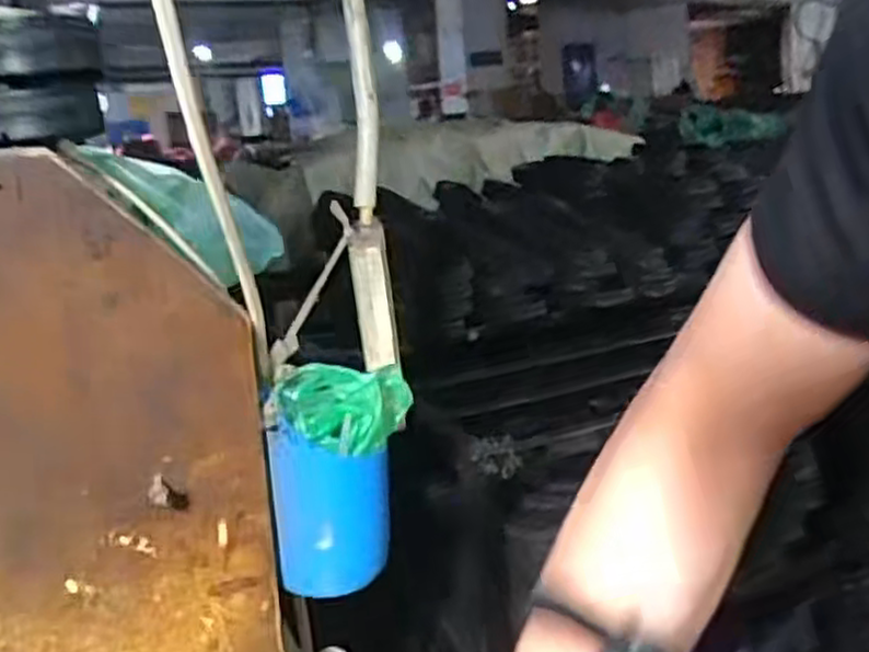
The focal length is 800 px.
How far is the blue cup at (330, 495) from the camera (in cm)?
52.9
